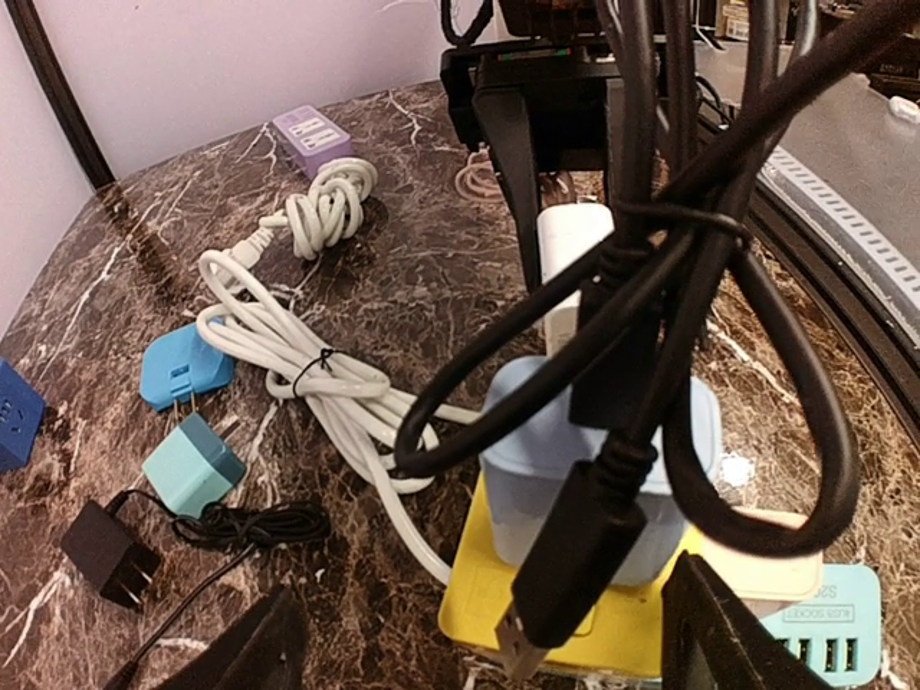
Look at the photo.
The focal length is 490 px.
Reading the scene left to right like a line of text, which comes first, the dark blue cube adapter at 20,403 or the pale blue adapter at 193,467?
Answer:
the dark blue cube adapter
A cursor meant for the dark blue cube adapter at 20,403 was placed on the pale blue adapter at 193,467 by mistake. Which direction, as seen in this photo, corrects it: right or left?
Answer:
left
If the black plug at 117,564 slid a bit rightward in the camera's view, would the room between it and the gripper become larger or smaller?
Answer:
smaller
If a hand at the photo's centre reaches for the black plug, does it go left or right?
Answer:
left
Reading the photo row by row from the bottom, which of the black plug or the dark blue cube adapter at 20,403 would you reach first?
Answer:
the black plug
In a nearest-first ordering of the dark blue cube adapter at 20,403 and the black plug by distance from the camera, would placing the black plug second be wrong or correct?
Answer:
wrong
